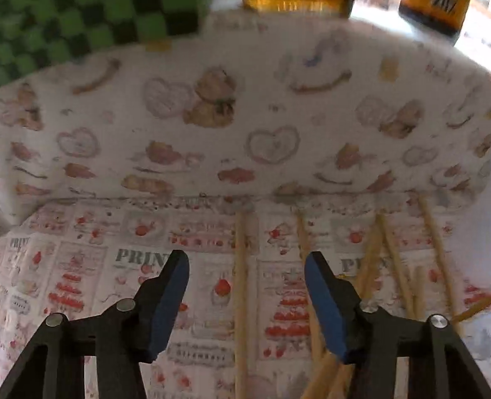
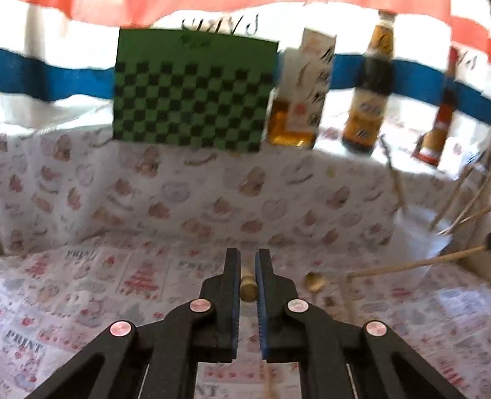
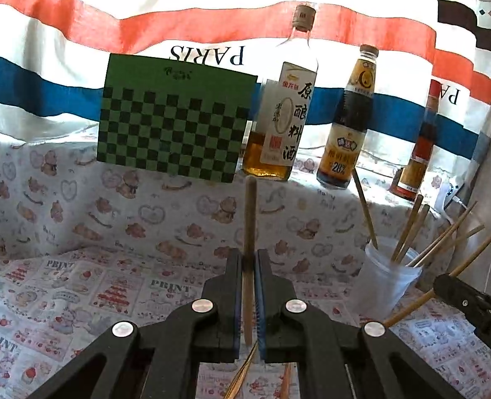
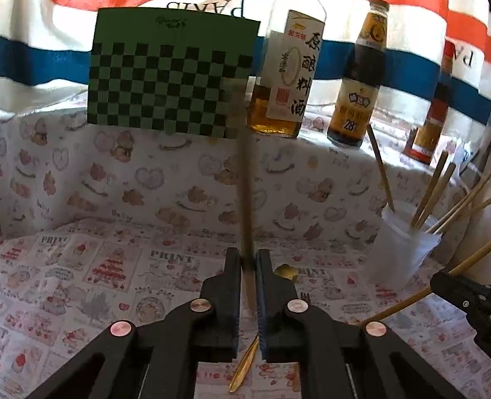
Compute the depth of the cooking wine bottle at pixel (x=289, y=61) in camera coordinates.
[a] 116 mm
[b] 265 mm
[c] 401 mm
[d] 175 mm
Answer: b
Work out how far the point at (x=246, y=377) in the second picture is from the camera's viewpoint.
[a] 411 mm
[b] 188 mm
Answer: b
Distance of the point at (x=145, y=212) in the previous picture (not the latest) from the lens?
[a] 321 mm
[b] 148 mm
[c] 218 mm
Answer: a
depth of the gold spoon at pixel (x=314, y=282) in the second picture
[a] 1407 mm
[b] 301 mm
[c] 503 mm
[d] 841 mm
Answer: b
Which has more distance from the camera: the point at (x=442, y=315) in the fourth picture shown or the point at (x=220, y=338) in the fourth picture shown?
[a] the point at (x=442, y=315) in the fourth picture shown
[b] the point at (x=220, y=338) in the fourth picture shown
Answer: a
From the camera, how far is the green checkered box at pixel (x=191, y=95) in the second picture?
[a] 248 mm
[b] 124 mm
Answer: a
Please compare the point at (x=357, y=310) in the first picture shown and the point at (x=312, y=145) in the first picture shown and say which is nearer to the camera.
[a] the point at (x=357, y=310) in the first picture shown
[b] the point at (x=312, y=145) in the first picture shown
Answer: a
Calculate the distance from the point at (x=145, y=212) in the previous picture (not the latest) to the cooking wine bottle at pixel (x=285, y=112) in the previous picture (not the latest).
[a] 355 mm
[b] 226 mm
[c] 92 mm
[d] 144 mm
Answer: b
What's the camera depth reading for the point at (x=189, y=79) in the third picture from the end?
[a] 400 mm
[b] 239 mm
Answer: b
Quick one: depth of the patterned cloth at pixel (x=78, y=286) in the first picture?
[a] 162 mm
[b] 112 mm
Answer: a
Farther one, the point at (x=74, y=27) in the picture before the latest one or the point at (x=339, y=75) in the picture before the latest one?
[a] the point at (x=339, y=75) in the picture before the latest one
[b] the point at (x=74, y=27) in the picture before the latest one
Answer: a
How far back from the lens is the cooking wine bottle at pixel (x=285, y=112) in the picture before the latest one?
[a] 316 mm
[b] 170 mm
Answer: a
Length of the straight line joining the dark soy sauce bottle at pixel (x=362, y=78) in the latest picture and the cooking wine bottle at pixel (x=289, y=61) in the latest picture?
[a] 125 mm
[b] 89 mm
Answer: a
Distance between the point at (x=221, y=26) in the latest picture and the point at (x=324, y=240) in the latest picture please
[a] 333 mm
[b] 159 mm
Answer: a
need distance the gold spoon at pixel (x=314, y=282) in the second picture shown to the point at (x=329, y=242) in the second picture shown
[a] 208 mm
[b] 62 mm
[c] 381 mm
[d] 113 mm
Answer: d
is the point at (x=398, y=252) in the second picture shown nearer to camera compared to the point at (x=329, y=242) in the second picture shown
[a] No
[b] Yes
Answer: b
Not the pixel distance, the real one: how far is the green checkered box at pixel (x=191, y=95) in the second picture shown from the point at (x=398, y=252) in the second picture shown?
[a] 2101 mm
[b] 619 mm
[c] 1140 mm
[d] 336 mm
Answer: d
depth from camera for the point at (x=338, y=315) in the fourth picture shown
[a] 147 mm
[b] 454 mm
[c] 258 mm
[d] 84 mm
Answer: c
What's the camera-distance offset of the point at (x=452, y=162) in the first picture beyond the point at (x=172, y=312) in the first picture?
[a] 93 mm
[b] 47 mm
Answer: a
